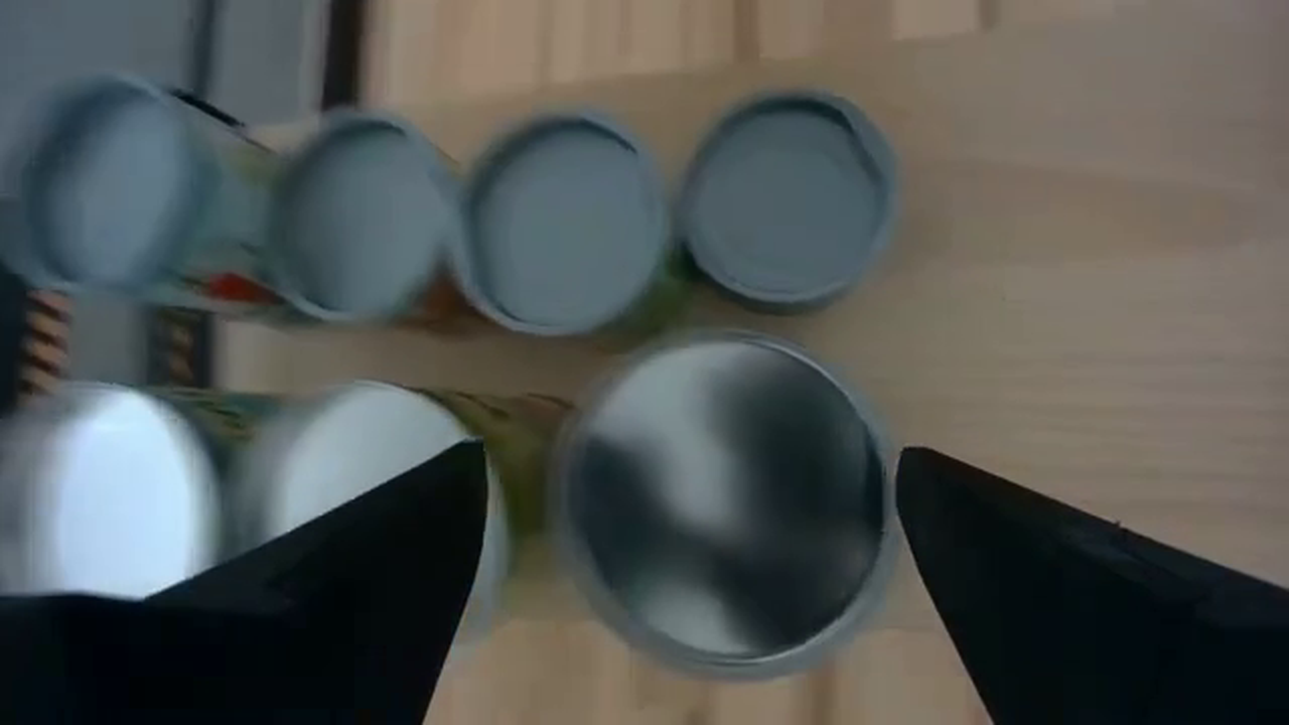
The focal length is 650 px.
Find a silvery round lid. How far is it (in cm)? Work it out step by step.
Position in the image: (560, 254)
Opposite edges: (563, 115), (563, 333)
Span in pixels = 333 - 115 = 218 px
True span ≈ 6.3 cm
Depth = focal length × true span / span in pixels = 650 × 6.3 / 218 = 18.8 cm
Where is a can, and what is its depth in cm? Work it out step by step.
Position in the image: (146, 174)
Opposite edges: (137, 299), (166, 92)
Span in pixels = √((166 - 137)² + (299 - 92)²) = 209 px
True span ≈ 6.1 cm
Depth = focal length × true span / span in pixels = 650 × 6.1 / 209 = 19.0 cm
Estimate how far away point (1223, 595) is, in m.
0.061
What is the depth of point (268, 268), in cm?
21.3
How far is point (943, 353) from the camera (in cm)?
21.2
